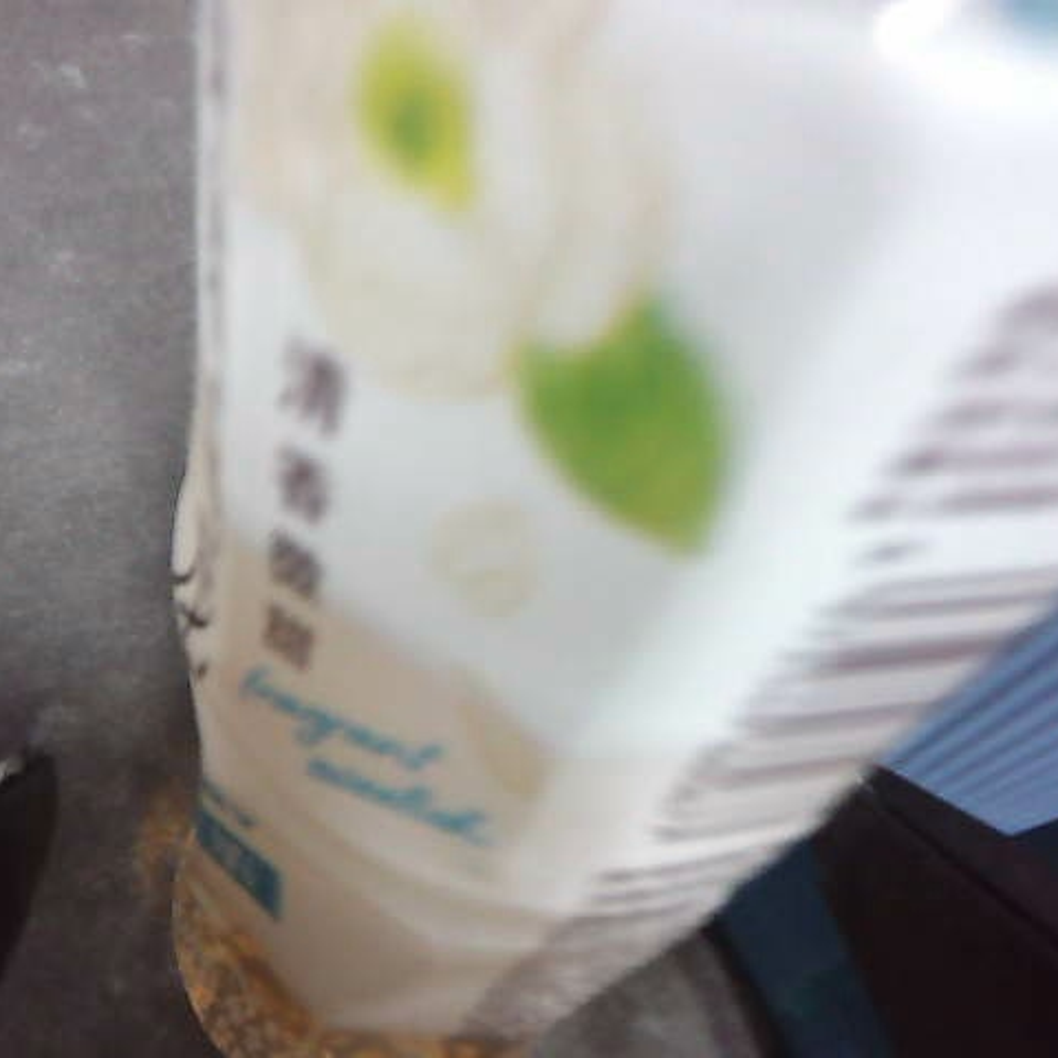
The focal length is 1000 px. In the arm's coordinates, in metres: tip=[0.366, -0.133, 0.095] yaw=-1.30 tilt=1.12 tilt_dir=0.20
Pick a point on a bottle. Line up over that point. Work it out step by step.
Bottle: at (591, 554)
Going straight down, the gripper lands at: (384, 961)
Gap right in the picture ≈ -0.005 m, after correcting for the viewing angle (in raw pixels, the point is right of the landing spot)
Gap up in the picture ≈ -0.034 m, after correcting for the viewing angle (in raw pixels, the point is above the landing spot)
Picture right, in the arm's axes = (cos(yaw), sin(yaw)) = (cos(-1.30), sin(-1.30)) = (0.267, -0.964)
Picture up, in the arm's axes = (-sin(yaw), cos(yaw)) = (0.964, 0.267)
Move = gap right · picture right + gap up · picture up = -0.005 · (0.267, -0.964) + (-0.034) · (0.964, 0.267) = (-0.034, -0.004) m
Goal = tip + move = (0.366, -0.133) + (-0.034, -0.004) = (0.332, -0.137) m
Length of the move = √((-0.034)² + (-0.004)²) = 0.034 m
Lined up before moving (within 0.02 m)? 0.034 ≥ 0.02, so no
